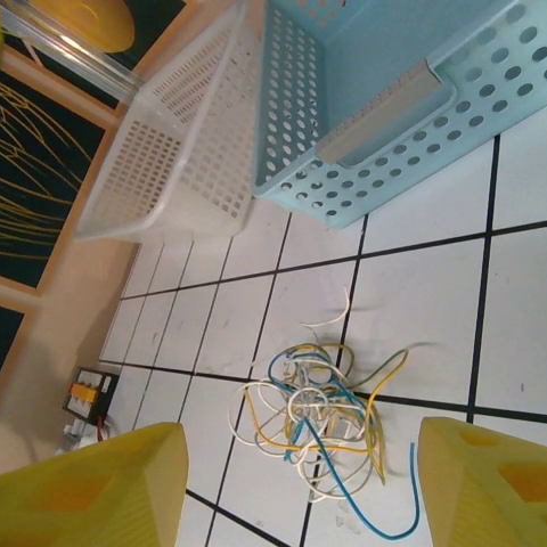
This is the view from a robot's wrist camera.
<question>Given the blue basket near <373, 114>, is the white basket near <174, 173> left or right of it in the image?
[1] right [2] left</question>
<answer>[2]</answer>
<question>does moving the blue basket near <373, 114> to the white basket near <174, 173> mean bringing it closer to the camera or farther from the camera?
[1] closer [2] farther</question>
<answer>[2]</answer>
